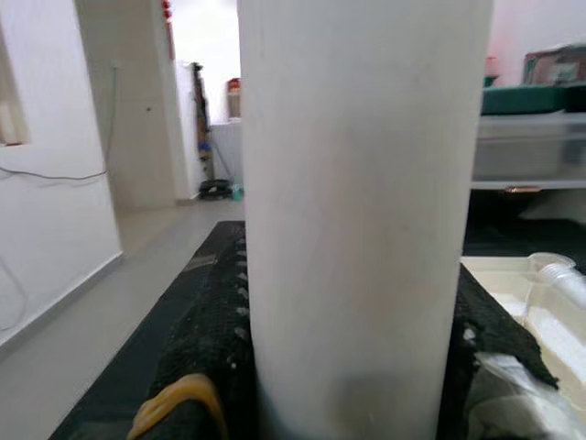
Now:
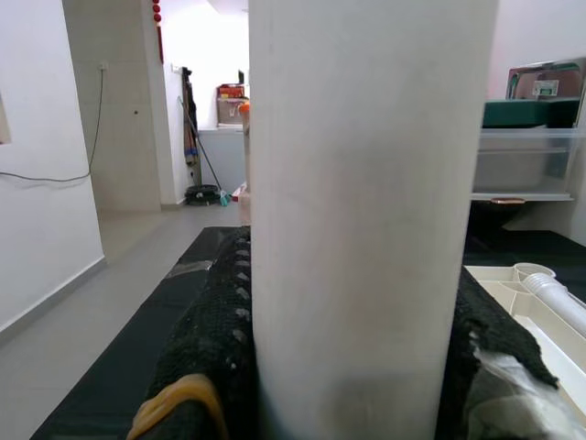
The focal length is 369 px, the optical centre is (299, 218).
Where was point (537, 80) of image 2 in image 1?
[554, 64]
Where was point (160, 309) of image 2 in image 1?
[178, 302]
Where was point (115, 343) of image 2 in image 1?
[136, 335]
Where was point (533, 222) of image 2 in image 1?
[550, 210]
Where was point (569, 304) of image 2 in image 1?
out of view
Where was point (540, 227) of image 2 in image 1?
[558, 215]
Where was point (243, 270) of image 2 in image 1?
on the gripper
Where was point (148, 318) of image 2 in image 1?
[166, 311]
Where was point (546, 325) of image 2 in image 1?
[562, 315]
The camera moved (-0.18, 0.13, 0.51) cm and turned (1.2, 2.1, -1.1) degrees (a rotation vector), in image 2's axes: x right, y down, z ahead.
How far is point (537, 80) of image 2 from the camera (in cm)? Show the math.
Match in image 1: (554, 64)
Lens distortion: small
Corrected for the turn = (554, 64) rotated by (-1.2, -2.1, 1.1) degrees = (535, 81)
Parallax in x = 535 − 537 = -2 px, too small to triangulate
Estimated depth ≈ 84.4 cm
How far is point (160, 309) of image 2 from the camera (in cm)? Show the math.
Match in image 1: (178, 302)
Lens distortion: small
Corrected for the turn = (178, 302) rotated by (-1.2, -2.1, 1.1) degrees = (160, 309)
Parallax in x = 160 − 160 = 0 px, too small to triangulate
Estimated depth ≈ 49.1 cm
